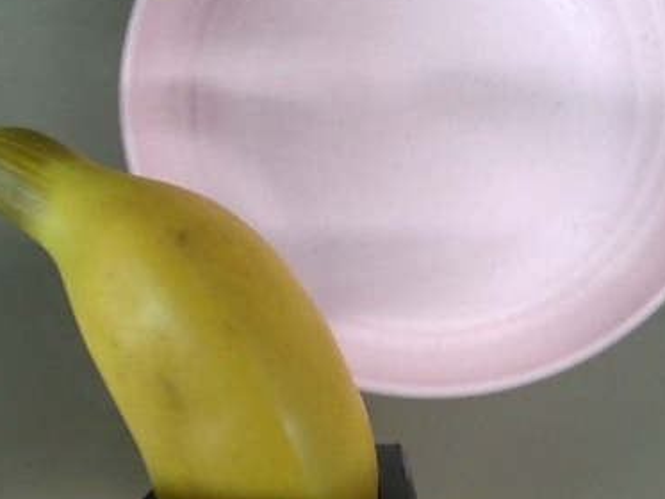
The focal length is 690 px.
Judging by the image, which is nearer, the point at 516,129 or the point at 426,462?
the point at 516,129

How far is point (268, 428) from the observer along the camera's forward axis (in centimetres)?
11.1

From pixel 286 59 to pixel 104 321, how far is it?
138mm

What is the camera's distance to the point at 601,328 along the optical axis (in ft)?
0.78

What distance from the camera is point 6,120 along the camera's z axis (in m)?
0.26

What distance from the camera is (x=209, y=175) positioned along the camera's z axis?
0.814 ft

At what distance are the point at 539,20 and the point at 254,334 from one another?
0.509 feet

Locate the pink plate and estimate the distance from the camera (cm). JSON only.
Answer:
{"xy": [475, 106], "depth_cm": 22.9}

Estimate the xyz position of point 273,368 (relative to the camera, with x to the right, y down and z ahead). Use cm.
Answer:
(-1.0, 1.9, 11.3)

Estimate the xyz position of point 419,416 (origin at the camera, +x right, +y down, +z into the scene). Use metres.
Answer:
(0.037, 0.071, 0.294)

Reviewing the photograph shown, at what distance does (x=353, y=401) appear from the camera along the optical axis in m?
0.12

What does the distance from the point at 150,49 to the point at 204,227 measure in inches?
4.93

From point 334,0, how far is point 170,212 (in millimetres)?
126

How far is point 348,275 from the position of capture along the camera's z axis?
0.26m

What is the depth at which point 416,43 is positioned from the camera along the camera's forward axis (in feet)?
0.73

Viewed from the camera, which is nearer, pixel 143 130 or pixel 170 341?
pixel 170 341

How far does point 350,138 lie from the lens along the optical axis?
0.24 meters

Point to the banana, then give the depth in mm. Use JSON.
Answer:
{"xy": [214, 391], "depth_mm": 111}

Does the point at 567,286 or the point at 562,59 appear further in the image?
the point at 567,286
